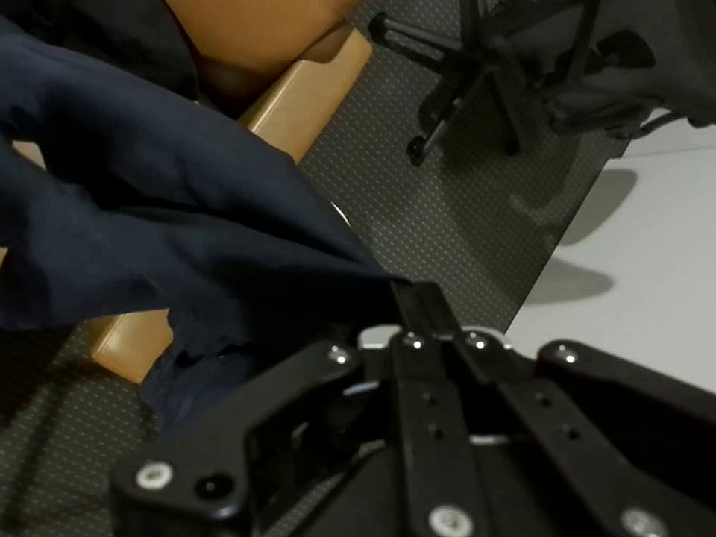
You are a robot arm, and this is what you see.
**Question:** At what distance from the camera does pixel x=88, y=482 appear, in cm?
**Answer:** 140.5 centimeters

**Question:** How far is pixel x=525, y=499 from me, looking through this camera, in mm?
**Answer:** 85 millimeters

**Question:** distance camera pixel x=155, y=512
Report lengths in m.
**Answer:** 0.078 meters

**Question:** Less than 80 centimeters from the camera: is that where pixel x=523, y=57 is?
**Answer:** no

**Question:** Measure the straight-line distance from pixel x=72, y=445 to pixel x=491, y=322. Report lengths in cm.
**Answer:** 135.0 centimeters

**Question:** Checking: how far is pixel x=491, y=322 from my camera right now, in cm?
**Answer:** 192.5 centimeters

